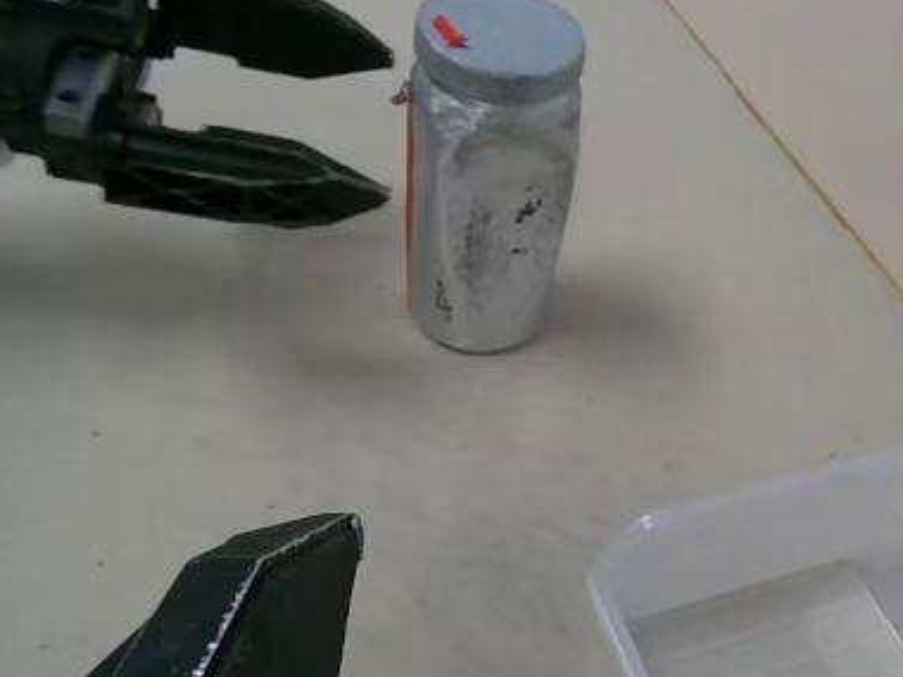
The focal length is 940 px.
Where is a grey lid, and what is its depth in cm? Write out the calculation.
Pixel: (526, 46)
Edge pixels: (417, 46), (583, 46)
Size in the image = 583 − 417 = 166 px
Actual size ≈ 4.7 cm
Depth = focal length × actual size ÷ size in the image = 940 × 4.7 ÷ 166 = 26.6 cm
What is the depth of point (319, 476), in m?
0.28
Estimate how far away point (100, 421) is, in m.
0.28
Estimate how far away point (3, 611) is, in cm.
24.4
